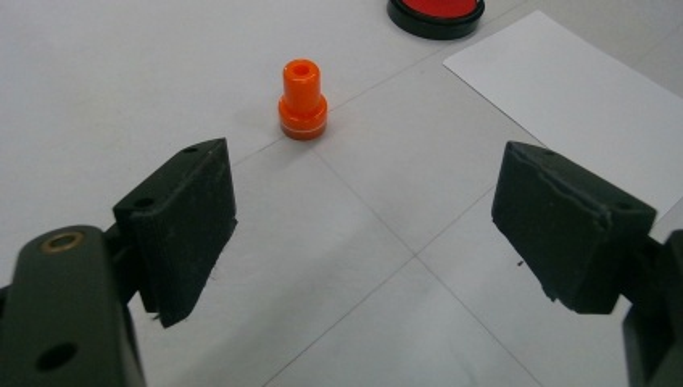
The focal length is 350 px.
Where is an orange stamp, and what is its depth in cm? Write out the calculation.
Position in the image: (302, 100)
Edges: (302, 58), (302, 139)
Span in pixels = 139 - 58 = 81 px
Actual span ≈ 4.0 cm
Depth = focal length · actual span / span in pixels = 350 · 4.0 / 81 = 17.3 cm
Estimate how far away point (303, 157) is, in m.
0.18
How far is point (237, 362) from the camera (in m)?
0.13
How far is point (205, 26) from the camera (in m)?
0.23
